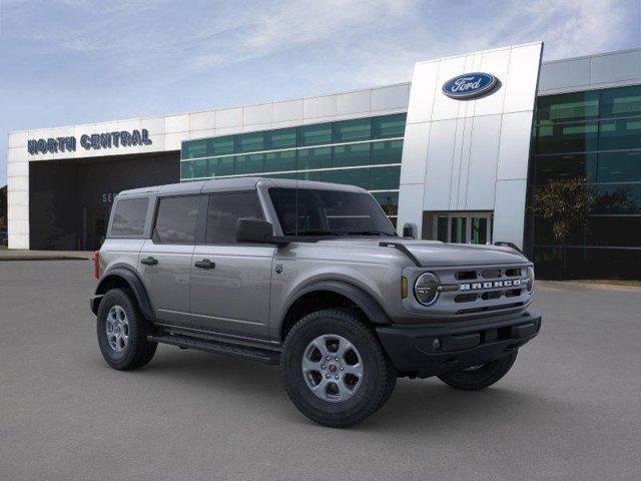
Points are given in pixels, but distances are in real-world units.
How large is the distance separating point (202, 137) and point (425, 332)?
35.0m

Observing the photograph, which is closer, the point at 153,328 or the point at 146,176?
the point at 153,328

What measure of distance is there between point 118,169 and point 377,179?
83.1 ft

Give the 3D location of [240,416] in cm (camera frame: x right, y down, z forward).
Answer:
(-63, 139, 503)

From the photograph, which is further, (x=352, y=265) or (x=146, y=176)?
(x=146, y=176)

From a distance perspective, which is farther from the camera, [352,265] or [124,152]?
[124,152]

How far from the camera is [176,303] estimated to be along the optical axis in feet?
20.0

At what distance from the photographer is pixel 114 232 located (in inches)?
279

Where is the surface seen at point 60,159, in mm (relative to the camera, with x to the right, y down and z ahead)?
(-19239, -5968, 47000)

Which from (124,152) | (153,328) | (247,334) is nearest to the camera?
(247,334)

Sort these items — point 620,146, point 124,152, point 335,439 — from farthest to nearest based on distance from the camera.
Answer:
point 124,152
point 620,146
point 335,439

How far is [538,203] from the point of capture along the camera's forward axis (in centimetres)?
2478

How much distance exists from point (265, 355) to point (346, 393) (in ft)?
2.89

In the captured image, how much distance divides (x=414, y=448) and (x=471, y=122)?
69.7 ft

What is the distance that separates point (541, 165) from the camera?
1008 inches

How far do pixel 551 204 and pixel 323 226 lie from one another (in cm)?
2001

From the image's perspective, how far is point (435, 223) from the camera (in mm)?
25797

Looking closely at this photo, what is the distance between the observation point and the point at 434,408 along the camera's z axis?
535cm

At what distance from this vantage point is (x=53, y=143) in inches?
1829

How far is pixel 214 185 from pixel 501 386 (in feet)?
11.1

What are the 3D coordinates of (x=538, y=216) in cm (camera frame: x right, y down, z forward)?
(873, -94, 2545)

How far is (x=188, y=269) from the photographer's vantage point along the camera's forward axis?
19.7 ft

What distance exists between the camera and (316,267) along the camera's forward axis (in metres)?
5.01
